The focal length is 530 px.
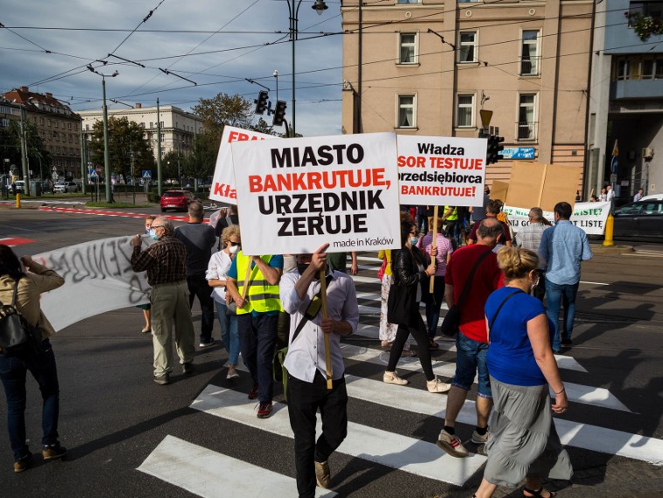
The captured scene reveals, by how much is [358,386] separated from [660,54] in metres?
31.4

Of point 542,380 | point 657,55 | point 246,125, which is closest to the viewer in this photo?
point 542,380

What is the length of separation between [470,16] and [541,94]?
5642 millimetres

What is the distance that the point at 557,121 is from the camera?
92.4ft

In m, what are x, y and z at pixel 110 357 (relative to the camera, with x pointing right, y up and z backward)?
(-2.79, -1.37, -6.72)

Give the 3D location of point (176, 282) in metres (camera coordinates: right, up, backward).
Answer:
(-1.71, -0.37, -5.85)

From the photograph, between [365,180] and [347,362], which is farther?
[347,362]

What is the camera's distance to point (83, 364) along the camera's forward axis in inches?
254

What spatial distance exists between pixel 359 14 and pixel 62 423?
27776mm

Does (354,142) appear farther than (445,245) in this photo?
No

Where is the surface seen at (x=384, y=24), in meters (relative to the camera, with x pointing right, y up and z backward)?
(2.80, 11.96, -28.01)

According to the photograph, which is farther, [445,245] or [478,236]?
[445,245]

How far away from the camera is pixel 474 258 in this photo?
14.2ft

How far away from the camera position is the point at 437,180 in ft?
21.3

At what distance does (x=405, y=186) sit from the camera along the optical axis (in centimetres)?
650

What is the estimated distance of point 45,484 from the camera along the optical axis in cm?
387

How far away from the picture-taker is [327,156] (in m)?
3.63

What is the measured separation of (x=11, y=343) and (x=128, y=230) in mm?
18785

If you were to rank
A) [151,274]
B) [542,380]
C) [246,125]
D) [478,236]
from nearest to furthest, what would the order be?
[542,380] < [478,236] < [151,274] < [246,125]

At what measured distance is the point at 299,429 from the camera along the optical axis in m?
3.43

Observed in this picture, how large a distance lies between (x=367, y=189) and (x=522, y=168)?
6873 mm

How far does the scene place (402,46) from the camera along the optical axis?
1139 inches

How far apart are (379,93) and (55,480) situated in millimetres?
27869
